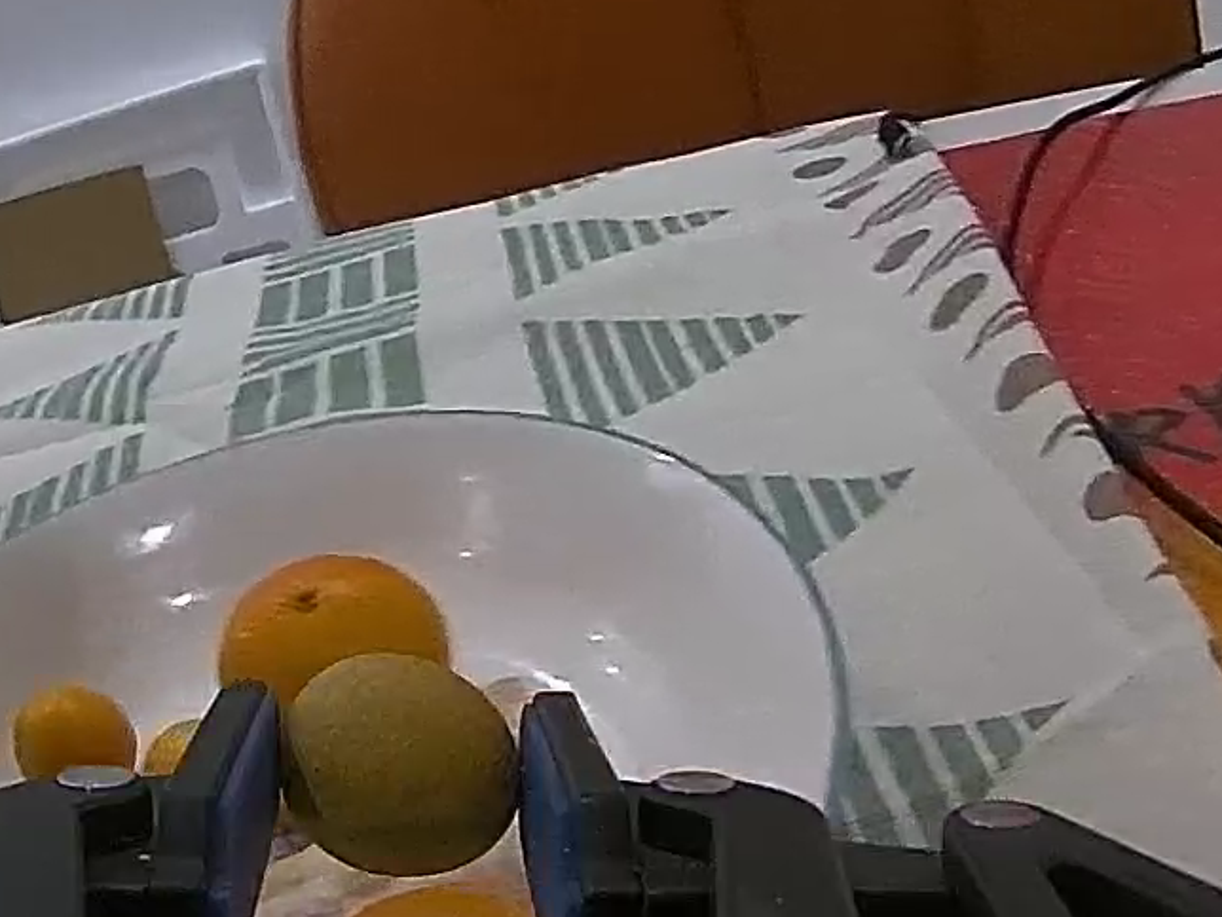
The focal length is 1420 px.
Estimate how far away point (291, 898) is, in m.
0.212
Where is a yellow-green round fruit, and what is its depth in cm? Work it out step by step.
Location: (405, 756)
Edge pixels: (389, 654), (416, 873)
Apparent size = √((416 − 389)² + (873 − 654)²) = 221 px
True size ≈ 2.1 cm
Depth = focal length × true size / apparent size = 1420 × 2.1 / 221 = 13.5 cm
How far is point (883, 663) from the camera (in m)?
0.242
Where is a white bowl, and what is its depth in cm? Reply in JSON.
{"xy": [583, 561], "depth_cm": 26.0}
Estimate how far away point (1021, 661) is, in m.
0.227
